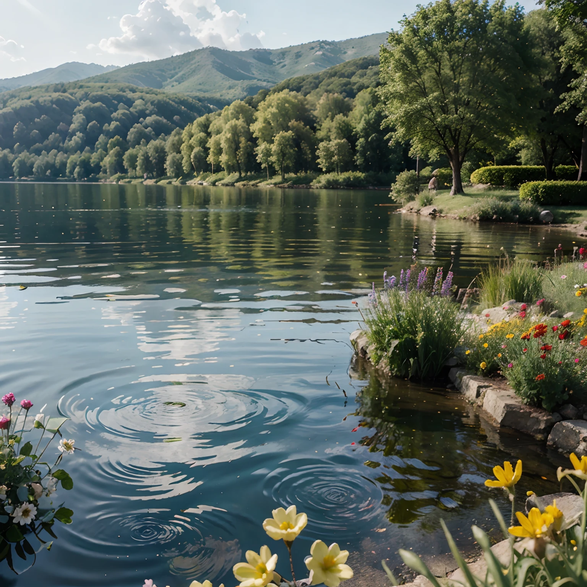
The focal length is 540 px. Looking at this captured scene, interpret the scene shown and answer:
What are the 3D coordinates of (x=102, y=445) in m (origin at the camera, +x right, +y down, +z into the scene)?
(-1.98, 1.57, 5.55)

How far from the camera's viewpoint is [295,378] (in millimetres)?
7613

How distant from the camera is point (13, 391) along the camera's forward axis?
6953 mm

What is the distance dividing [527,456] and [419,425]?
118cm

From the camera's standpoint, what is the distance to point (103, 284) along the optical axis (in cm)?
1401

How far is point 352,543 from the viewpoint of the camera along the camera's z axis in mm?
4070

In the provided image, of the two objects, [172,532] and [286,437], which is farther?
[286,437]

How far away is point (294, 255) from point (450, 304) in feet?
37.7

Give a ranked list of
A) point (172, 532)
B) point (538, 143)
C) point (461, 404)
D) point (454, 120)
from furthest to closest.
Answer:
1. point (538, 143)
2. point (454, 120)
3. point (461, 404)
4. point (172, 532)

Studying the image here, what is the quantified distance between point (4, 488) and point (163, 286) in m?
10.6

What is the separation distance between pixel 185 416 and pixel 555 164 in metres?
50.5

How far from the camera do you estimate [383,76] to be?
41.6 m

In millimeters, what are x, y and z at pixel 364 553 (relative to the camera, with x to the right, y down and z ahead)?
(521, 1915, 3939)

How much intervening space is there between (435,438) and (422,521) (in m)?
1.65

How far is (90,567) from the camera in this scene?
150 inches

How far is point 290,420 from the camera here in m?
6.25

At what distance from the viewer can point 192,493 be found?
4.72m

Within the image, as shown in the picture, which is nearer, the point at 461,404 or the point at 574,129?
the point at 461,404

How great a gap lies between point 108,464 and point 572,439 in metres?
4.67

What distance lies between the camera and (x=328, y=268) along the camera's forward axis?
16.8m

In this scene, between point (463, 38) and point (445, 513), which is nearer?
point (445, 513)

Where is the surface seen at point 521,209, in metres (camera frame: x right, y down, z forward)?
(13.19, -4.84, 30.94)

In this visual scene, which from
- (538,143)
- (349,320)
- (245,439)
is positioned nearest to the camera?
(245,439)
